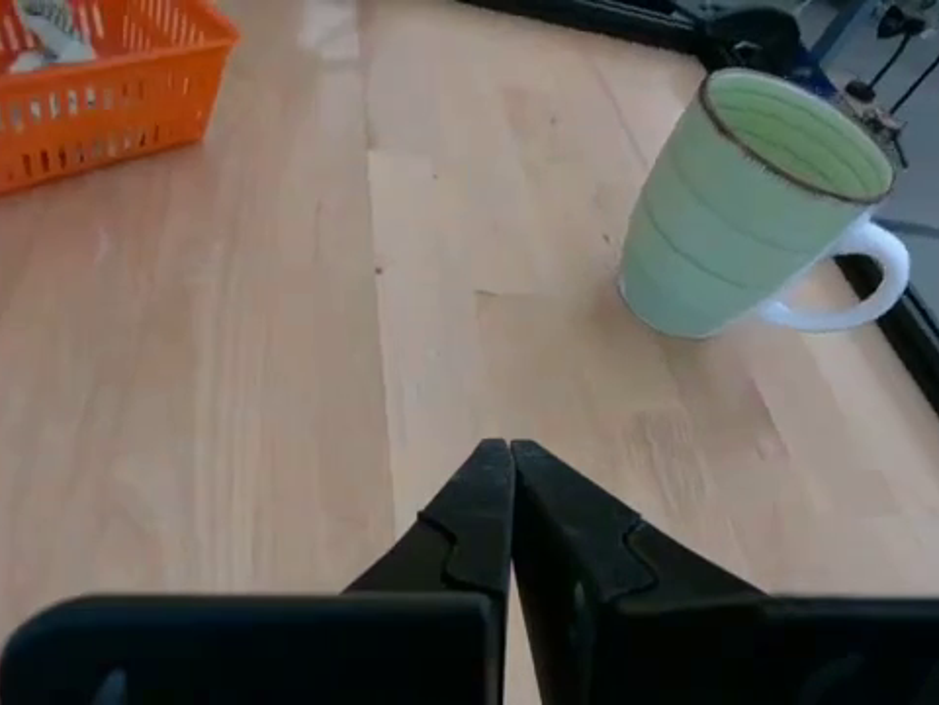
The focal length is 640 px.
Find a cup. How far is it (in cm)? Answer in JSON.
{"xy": [767, 185], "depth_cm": 23.6}
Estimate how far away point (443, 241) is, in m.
0.316
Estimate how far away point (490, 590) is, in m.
0.058
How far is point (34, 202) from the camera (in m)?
0.263
